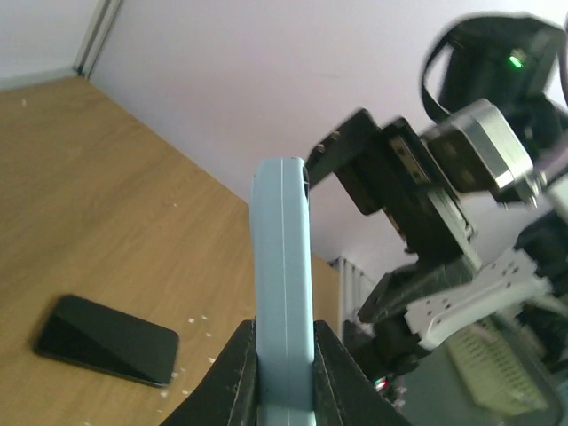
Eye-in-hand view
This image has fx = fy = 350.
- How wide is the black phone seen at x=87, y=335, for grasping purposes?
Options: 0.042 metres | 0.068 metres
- 0.068 metres
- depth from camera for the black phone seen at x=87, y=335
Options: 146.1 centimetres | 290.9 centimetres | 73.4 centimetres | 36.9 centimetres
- 36.9 centimetres
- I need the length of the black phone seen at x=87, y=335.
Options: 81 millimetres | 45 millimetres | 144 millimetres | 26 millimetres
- 144 millimetres
